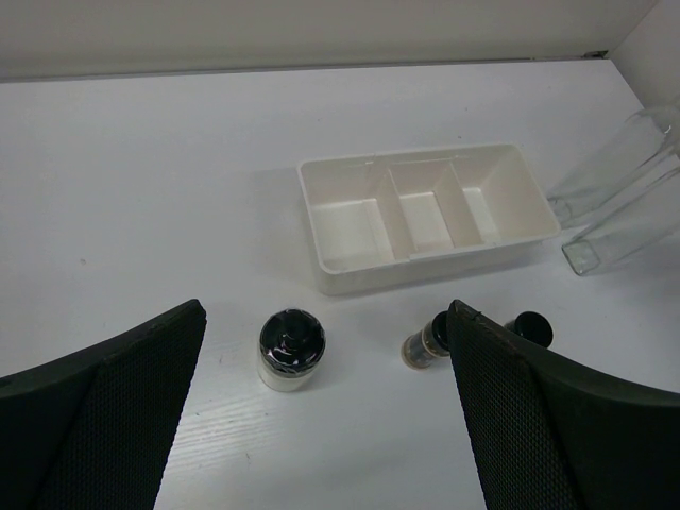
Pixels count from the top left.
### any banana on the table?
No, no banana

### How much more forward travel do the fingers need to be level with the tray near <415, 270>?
Around 219 mm

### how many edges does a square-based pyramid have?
8 edges

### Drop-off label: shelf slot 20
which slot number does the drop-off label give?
The label gives slot 20.

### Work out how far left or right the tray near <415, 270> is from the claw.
93 mm to the right

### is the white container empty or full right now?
Empty

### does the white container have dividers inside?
Yes, it does

